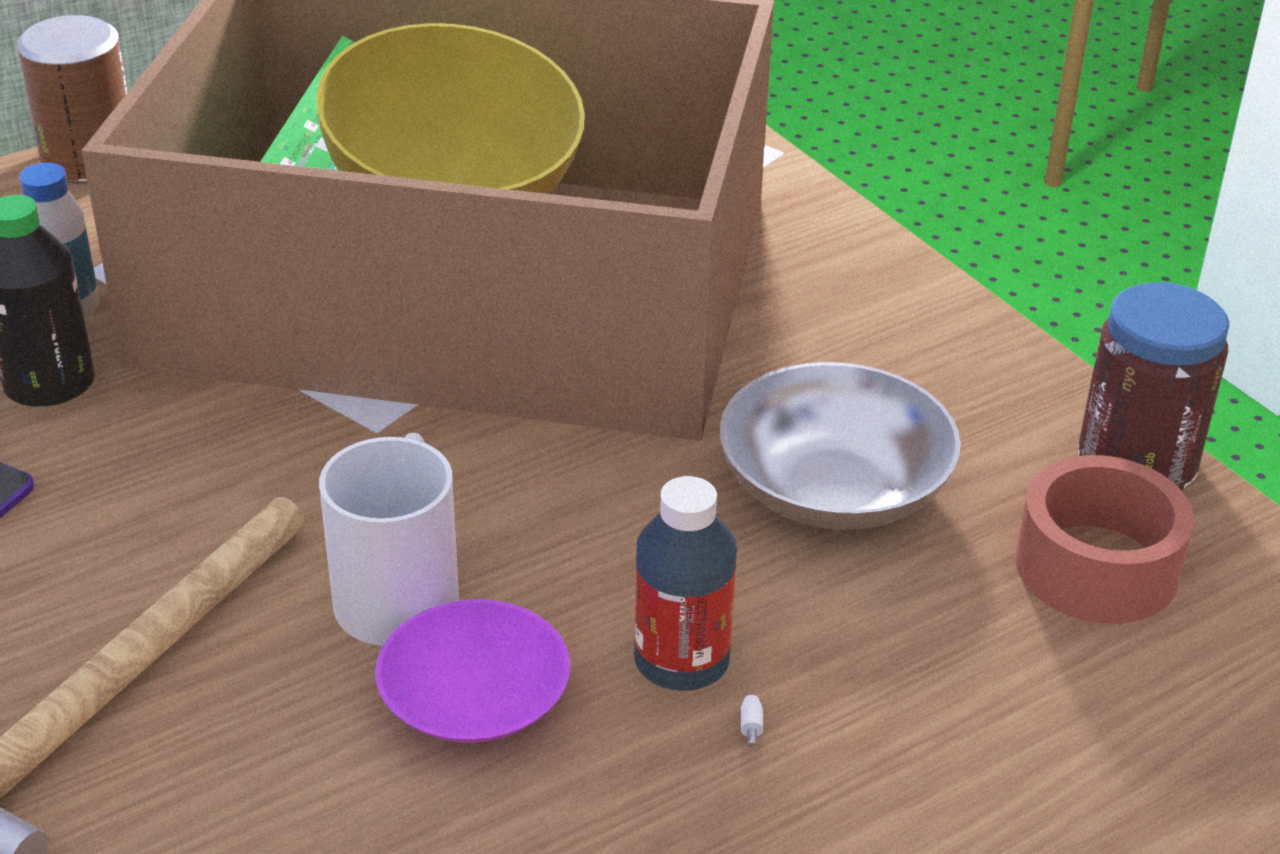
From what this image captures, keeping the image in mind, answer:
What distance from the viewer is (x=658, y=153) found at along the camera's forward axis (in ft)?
4.882

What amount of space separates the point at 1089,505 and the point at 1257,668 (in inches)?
5.74

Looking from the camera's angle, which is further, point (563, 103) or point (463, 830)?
point (563, 103)

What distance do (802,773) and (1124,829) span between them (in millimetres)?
172

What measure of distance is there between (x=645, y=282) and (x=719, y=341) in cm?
12.3

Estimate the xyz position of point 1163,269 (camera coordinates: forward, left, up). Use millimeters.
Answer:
(2923, -784, 236)

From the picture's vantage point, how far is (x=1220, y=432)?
2.617 metres

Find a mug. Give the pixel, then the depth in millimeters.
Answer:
[388, 551], 1080 millimeters

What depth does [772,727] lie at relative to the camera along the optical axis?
1.081m

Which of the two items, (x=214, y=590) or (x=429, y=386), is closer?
(x=214, y=590)

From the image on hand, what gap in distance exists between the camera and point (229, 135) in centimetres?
145.0

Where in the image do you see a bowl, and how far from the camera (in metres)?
(839, 444), 1.271 metres

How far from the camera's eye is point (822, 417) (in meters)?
1.280

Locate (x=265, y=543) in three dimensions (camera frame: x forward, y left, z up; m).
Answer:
(1.164, 0.223, -0.069)

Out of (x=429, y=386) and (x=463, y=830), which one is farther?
(x=429, y=386)

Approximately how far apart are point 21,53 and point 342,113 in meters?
0.303

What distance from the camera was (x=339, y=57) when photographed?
1.301 meters

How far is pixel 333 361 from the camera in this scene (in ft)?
4.242

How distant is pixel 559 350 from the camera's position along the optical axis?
1.253 metres
